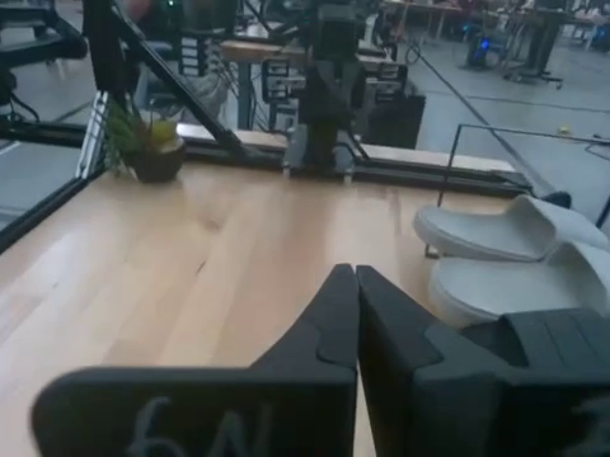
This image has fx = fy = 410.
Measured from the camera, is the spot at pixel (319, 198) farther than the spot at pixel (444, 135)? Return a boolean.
false
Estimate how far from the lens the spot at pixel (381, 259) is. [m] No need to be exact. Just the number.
0.53
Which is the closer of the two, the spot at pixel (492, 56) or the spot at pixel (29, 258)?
spot at pixel (29, 258)
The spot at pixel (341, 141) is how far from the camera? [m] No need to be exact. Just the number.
0.73
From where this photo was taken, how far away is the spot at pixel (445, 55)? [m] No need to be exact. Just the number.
5.12
